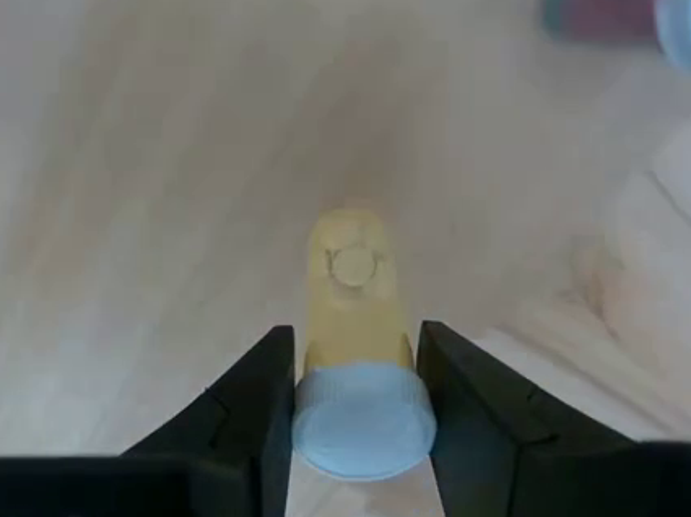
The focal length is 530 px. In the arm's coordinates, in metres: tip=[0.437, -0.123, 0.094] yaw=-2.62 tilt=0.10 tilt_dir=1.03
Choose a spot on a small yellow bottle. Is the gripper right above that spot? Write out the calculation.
Small yellow bottle: at (363, 423)
Spot straight below the gripper: (351, 345)
Error right in the image ≈ 0.002 m
Error up in the image ≈ 0.000 m
Image right, in the arm's axes = (cos(yaw), sin(yaw)) = (cos(-2.62), sin(-2.62)) = (-0.867, -0.498)
Image up, in the arm's axes = (-sin(yaw), cos(yaw)) = (0.498, -0.867)
Move = error right × image right + error up × image up = 0.002 × (-0.867, -0.498) + 0.000 × (0.498, -0.867) = (-0.002, -0.001) m
Goal = tip + move = (0.437, -0.123) + (-0.002, -0.001) = (0.435, -0.124) m
Length of the move = √((-0.002)² + (-0.001)²) = 0.002 m
Lined up (within 0.02 m)? 0.002 < 0.02, so yes
